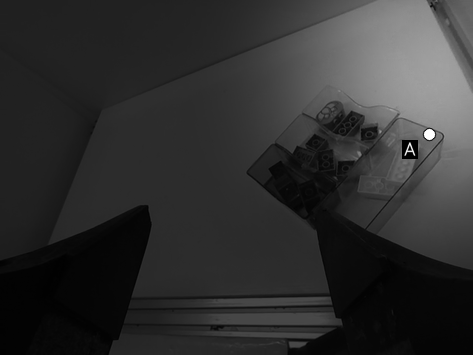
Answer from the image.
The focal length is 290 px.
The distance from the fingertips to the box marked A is 44.1 centimeters.
